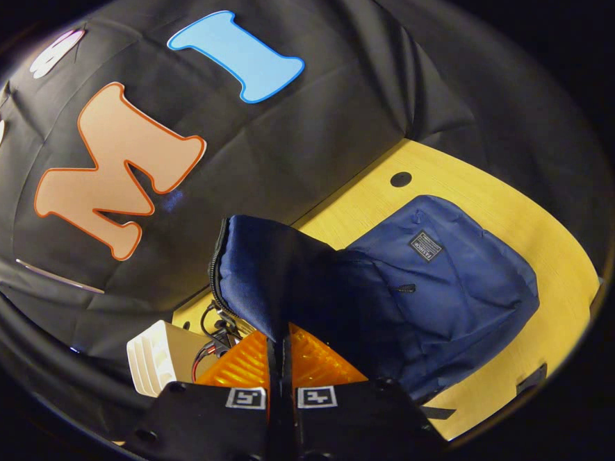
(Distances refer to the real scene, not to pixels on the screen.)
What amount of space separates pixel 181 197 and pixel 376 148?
0.501 meters

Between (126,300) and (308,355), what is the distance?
0.662 meters

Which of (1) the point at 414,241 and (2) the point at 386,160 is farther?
(2) the point at 386,160

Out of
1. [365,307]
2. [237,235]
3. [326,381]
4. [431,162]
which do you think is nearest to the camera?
[326,381]

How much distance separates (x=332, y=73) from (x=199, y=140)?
339mm

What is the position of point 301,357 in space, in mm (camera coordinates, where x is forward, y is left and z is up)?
(96, 1, -73)

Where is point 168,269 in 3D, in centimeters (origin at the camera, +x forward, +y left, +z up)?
(48.1, 35.5, -11.6)

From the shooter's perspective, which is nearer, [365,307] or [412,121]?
[365,307]

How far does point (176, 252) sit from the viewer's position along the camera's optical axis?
1.528 ft

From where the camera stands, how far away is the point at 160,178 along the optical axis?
0.363 m

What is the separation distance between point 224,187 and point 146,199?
176mm

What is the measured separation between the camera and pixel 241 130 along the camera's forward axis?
391mm

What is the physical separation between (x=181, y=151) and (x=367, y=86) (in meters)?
0.460

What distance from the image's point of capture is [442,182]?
42.0cm

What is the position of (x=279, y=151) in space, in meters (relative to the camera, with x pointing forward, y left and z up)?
(0.444, 0.058, 0.194)

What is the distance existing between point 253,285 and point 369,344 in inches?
8.10

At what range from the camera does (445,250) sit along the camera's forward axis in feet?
0.850

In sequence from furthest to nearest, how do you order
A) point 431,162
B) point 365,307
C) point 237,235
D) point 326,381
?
point 431,162, point 365,307, point 237,235, point 326,381

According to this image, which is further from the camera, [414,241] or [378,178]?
[378,178]

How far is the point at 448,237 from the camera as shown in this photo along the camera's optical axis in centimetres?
26.5

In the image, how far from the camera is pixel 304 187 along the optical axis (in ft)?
1.695

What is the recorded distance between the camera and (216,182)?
427 mm

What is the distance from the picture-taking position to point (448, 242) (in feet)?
0.859
